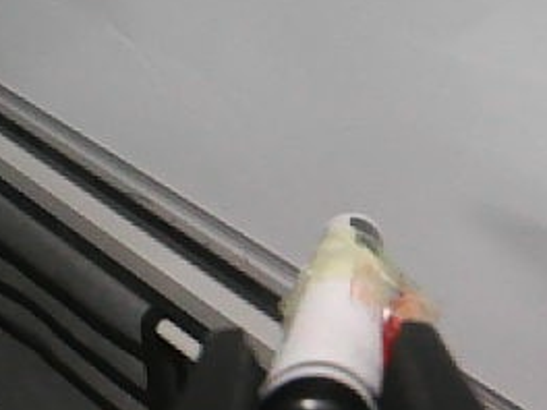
Quick one: depth of point (257,133)?
(A) 0.80 m (B) 0.40 m (C) 0.20 m
(B) 0.40 m

Camera-wise, point (52,42) or point (454,249), which is closer?
(A) point (454,249) (B) point (52,42)
(A) point (454,249)

Find out if point (202,63) is farther than 0.6 m from the camera
(A) Yes (B) No
(B) No

depth from camera for point (243,9)
(A) 0.06 m (B) 0.37 m (C) 0.12 m (D) 0.21 m
(B) 0.37 m

Check: point (241,278) nearer than 0.7 m to camera?
(A) Yes (B) No
(A) Yes

Estimate how far from the lens point (390,367) is.
(A) 0.51 m (B) 0.18 m (C) 0.30 m (D) 0.10 m
(D) 0.10 m

Report the point-to-point distance between point (241,278) and point (52,42).
(A) 0.31 m (B) 0.07 m (C) 0.03 m (D) 0.15 m
(D) 0.15 m

